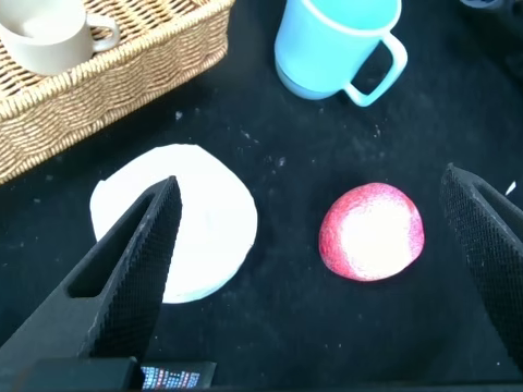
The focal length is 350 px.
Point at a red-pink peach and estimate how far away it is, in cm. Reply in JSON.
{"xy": [373, 231], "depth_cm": 22.5}
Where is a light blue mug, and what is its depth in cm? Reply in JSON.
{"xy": [333, 44], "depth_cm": 24.0}
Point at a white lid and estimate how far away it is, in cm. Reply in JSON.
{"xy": [213, 227], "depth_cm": 23.1}
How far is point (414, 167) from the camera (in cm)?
31.7
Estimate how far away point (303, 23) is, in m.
0.239
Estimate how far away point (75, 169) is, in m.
0.250
